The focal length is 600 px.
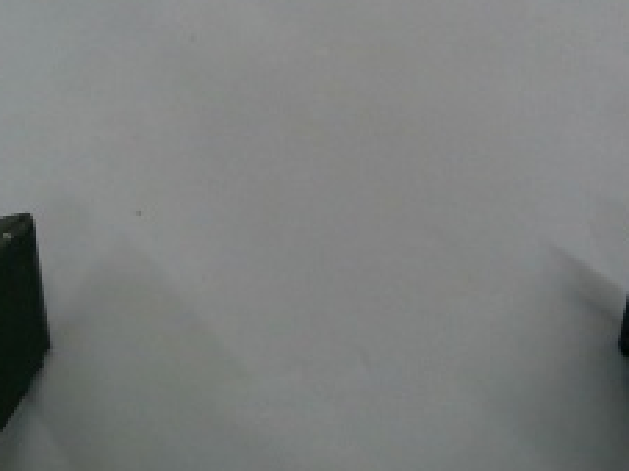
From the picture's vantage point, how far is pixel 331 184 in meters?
0.109

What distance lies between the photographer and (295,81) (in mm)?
117

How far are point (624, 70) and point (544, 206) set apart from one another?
0.037 m

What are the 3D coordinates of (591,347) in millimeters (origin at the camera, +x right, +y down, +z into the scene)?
(44, 18, 100)

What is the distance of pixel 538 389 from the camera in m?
0.097

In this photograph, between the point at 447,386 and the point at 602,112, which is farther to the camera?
the point at 602,112

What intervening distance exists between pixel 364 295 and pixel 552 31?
70mm

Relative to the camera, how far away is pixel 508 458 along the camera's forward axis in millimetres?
93

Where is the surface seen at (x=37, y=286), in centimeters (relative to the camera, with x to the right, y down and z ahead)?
(-3.8, 0.7, 8.2)

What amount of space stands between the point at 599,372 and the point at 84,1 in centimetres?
12.0

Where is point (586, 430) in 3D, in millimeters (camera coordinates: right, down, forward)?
(41, 29, 95)

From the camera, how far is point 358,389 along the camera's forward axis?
95 mm

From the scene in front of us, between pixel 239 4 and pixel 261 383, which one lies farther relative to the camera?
pixel 239 4

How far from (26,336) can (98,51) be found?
0.065 metres

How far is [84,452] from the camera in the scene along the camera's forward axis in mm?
90

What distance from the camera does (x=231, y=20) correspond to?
122 millimetres

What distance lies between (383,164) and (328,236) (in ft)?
0.058

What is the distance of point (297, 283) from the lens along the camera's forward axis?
0.101m

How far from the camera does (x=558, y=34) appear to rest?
12.5cm

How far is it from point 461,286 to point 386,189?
0.84 inches

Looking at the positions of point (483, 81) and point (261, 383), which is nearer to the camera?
point (261, 383)
